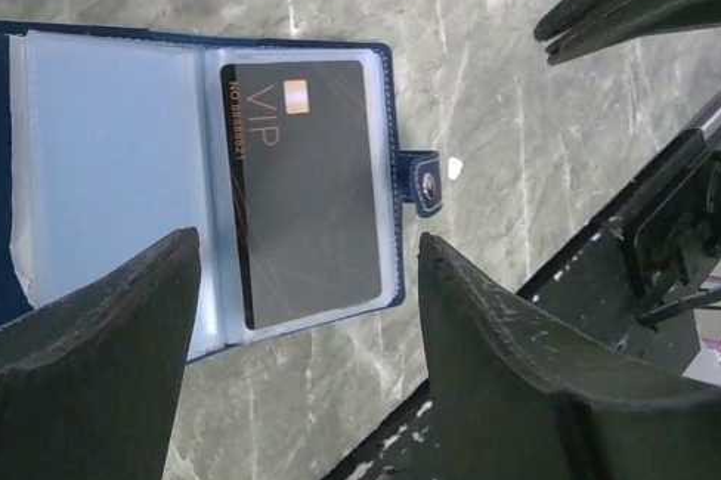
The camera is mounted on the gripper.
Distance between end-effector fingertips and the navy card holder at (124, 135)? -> 6.4 centimeters
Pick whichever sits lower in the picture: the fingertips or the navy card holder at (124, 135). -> the fingertips
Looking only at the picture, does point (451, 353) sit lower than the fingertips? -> yes
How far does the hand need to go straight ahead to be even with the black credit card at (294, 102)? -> 7.0 centimeters
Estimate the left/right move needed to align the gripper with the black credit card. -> left 0.8 centimeters
